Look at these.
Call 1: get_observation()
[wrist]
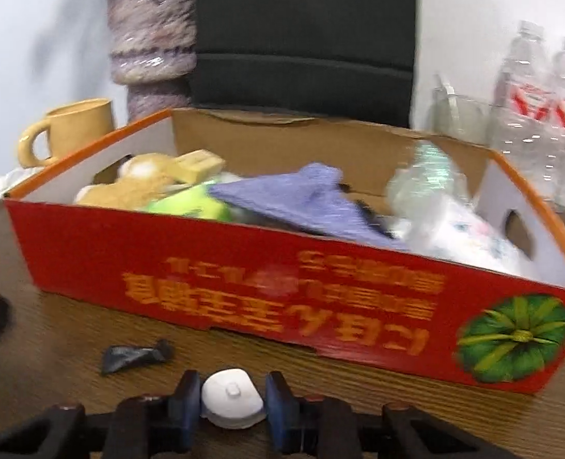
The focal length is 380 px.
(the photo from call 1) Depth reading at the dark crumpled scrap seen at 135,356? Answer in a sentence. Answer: The dark crumpled scrap seen at 135,356 has a depth from the camera of 17.4 cm.
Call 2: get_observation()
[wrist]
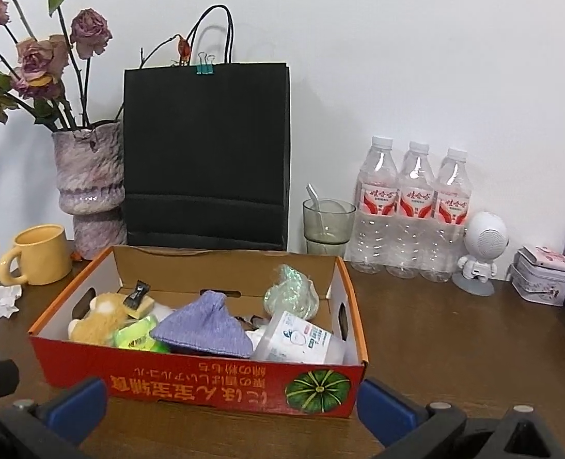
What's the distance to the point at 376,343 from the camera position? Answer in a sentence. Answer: In this image, the depth of the point at 376,343 is roughly 46.0 cm.
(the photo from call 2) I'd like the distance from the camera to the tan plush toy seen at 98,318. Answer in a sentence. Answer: The photo places the tan plush toy seen at 98,318 at a depth of 38.0 cm.
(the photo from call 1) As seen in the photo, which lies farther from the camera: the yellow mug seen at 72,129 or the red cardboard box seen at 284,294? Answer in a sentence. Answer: Of the yellow mug seen at 72,129 and the red cardboard box seen at 284,294, the one sitting further away is the yellow mug.
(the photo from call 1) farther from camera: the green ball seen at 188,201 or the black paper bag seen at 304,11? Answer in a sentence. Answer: Comparing the green ball seen at 188,201 with the black paper bag seen at 304,11, the object at greater depth is the black paper bag.
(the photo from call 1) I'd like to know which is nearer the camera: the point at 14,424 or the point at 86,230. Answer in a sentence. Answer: Of the point at 14,424 and the point at 86,230, the one in front from the camera's view is the point at 14,424.
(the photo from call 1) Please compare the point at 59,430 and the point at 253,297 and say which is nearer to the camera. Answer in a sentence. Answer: Between the point at 59,430 and the point at 253,297, the one closer to the camera is the point at 59,430.
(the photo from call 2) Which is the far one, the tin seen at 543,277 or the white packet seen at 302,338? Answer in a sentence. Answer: When the tin seen at 543,277 and the white packet seen at 302,338 are compared by camera distance, the farther is the tin.
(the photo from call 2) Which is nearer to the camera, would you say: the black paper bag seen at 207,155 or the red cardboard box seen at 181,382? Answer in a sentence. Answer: Comparing the black paper bag seen at 207,155 and the red cardboard box seen at 181,382, the smaller distance from the camera belongs to the red cardboard box.
